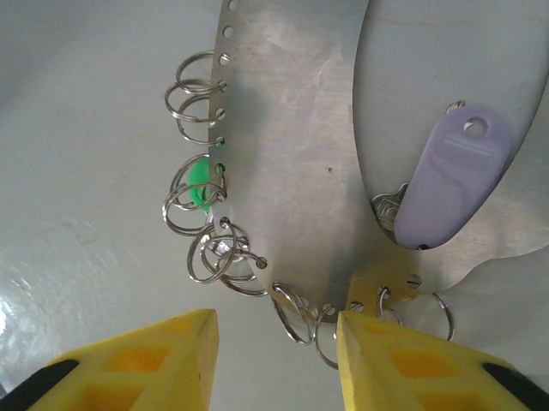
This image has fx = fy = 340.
Prompt: The green tag, left of the hand or right of it?
Response: left

Prompt: How far does the hand have to reach forward to get level with the purple-headed key? Report lengths in inches. Digits only.
Response: 1.0

Prompt: L/R offset to the purple-headed key from the tips? Report lengths in inches.
Response: 2.1 to the right

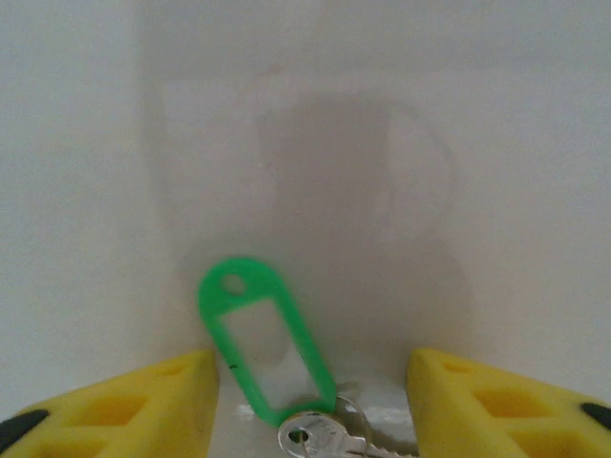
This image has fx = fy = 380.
Prompt: The green tag seen at x=221, y=303, left of the hand or right of it?
Response: left

